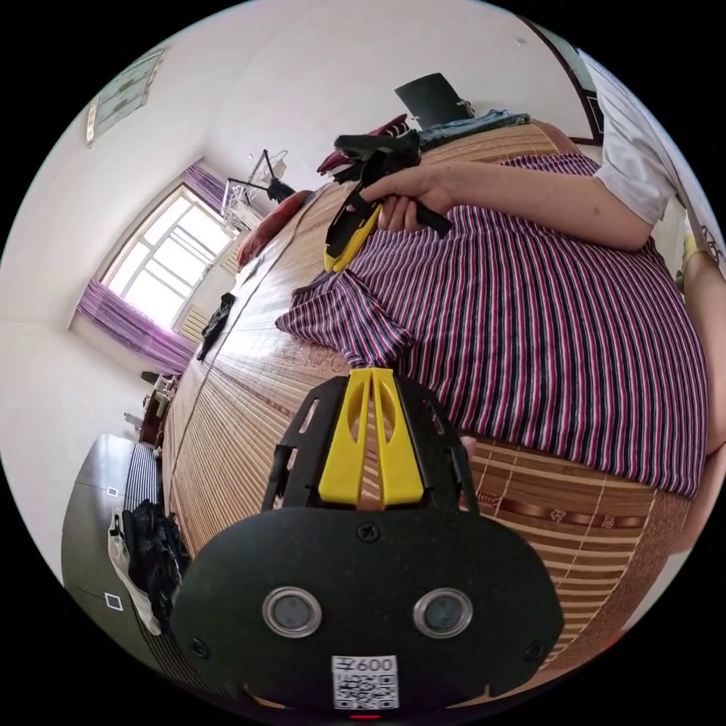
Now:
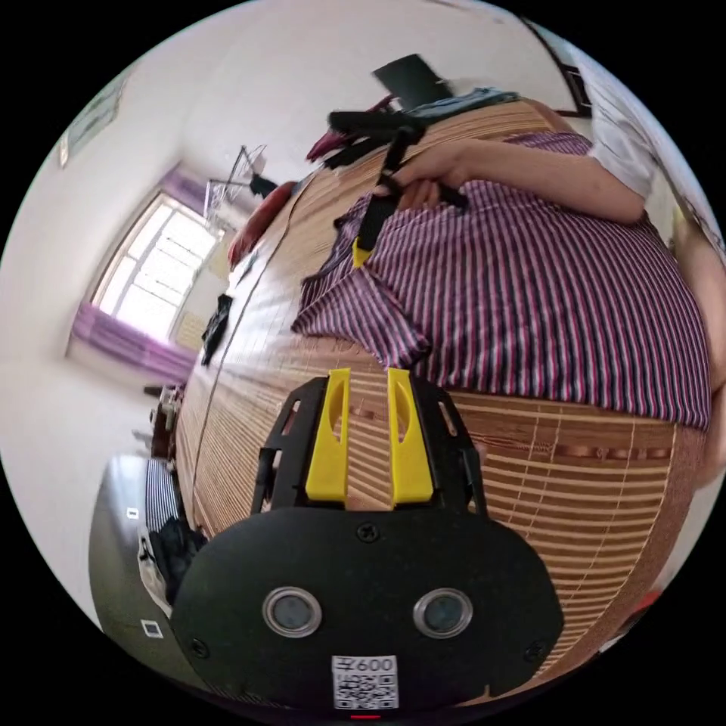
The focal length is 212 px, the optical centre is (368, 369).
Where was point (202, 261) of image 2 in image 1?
[214, 257]
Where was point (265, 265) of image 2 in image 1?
[268, 270]
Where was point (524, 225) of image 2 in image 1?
[511, 250]
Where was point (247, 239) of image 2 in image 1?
[256, 242]
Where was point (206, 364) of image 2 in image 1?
[201, 359]
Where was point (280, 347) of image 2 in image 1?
[265, 352]
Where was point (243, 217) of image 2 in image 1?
[258, 219]
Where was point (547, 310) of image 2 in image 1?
[522, 342]
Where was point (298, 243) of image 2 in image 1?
[300, 251]
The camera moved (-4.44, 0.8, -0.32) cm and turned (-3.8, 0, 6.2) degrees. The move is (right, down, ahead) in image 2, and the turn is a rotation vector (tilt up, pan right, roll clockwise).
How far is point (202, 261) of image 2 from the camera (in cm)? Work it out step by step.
In image 1: (214, 257)
Lens distortion: too large to triangulate
Estimated depth ≈ 344.1 cm
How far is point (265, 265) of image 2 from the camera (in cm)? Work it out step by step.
In image 1: (268, 270)
Lens distortion: too large to triangulate
Estimated depth ≈ 85.9 cm
